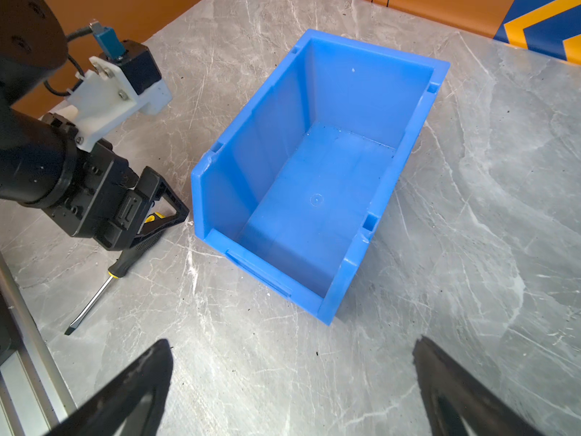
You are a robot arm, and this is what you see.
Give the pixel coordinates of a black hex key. I can't tell, because I don't see any black hex key.
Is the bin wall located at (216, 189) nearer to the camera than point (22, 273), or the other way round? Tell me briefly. Closer: the bin wall located at (216, 189)
